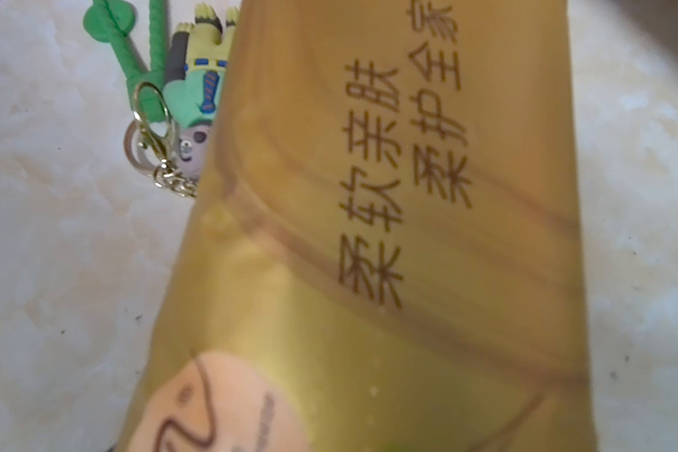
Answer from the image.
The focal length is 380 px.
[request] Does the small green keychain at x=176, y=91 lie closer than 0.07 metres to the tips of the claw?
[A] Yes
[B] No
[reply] B
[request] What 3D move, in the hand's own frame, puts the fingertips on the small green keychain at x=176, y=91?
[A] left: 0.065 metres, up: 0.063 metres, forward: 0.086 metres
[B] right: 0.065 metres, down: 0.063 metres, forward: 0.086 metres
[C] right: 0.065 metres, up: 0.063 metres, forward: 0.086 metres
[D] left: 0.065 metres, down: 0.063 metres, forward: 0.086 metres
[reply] A
